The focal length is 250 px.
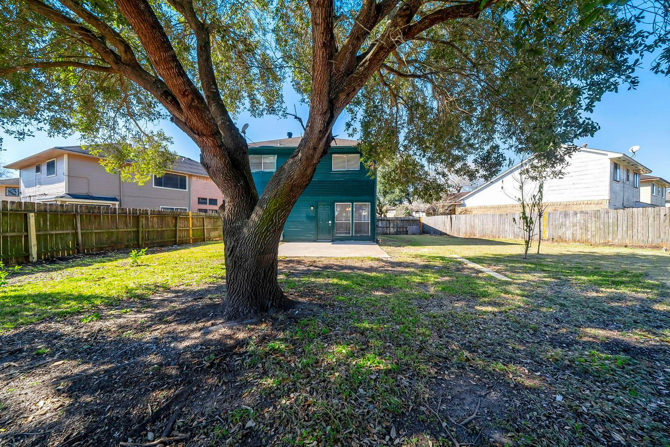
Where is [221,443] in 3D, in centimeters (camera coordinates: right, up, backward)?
(-71, -138, -158)

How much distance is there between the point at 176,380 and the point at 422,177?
6746mm

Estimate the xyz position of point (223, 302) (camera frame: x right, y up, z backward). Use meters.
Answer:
(-1.56, -1.11, -3.51)

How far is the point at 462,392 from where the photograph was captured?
2.03 metres

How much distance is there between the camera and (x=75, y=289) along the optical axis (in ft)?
14.9

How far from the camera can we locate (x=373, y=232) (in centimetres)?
1380

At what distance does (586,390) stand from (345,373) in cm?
194

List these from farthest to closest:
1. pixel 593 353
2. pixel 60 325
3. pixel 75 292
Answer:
pixel 75 292
pixel 60 325
pixel 593 353

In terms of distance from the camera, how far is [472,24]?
13.7ft

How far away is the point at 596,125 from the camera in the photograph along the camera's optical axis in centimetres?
299

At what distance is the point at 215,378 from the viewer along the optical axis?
216 centimetres

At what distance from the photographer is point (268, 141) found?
621 inches

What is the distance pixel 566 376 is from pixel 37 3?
7.02 metres

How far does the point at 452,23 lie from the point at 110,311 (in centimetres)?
716

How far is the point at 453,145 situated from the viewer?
619 cm

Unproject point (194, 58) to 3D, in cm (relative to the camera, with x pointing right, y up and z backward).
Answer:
(-355, 416, -634)

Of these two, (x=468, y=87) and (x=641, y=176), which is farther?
(x=641, y=176)

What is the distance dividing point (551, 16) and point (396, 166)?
427 cm

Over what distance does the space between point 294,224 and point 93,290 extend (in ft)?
32.5

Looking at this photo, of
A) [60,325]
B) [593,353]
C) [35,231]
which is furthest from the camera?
[35,231]

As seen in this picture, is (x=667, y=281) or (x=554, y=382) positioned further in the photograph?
(x=667, y=281)

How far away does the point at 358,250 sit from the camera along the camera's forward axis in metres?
10.6

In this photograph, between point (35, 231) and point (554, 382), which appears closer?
point (554, 382)
